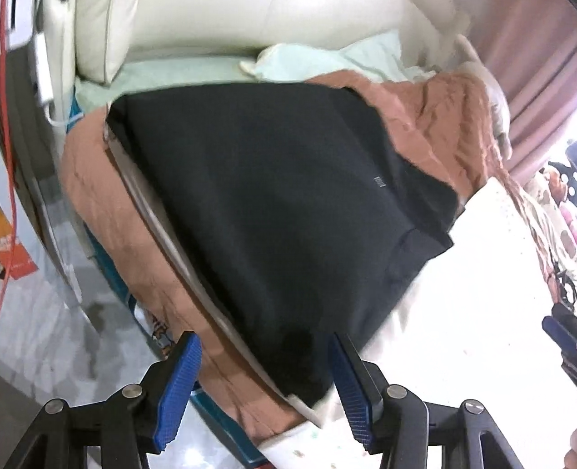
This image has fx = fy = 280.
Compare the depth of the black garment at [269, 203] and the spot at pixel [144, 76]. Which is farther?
spot at pixel [144, 76]

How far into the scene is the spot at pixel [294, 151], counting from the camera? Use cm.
20.2

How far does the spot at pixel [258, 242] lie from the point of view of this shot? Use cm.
15.8

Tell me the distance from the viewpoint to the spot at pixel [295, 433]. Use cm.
15.6

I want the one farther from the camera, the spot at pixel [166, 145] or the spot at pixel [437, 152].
spot at pixel [437, 152]

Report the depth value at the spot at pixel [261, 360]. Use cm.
14.3

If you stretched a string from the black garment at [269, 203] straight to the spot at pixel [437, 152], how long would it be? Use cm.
63.8

